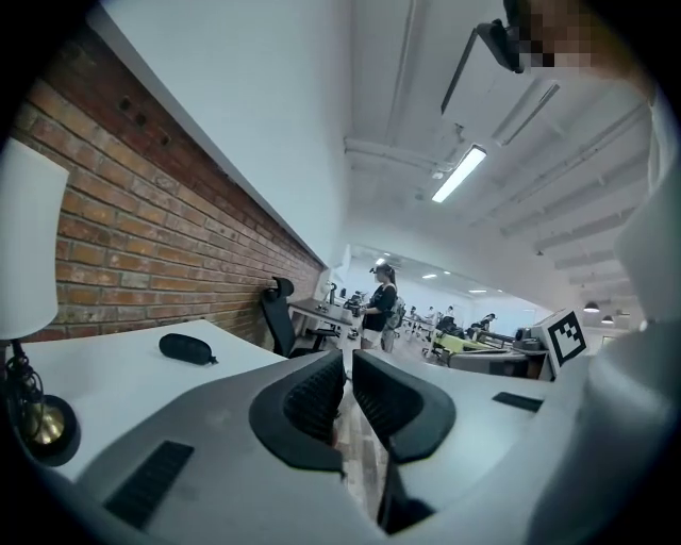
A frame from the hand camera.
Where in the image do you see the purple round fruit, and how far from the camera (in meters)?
Not in the image.
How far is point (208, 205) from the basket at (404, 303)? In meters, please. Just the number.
Basket not visible.
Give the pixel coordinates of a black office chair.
(279, 320)
